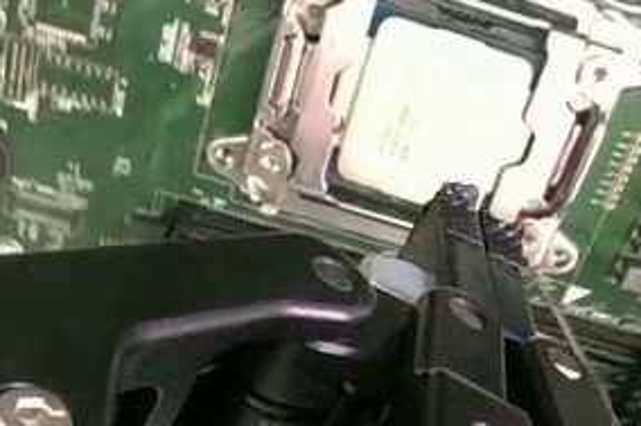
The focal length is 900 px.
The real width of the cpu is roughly 4.5 cm.
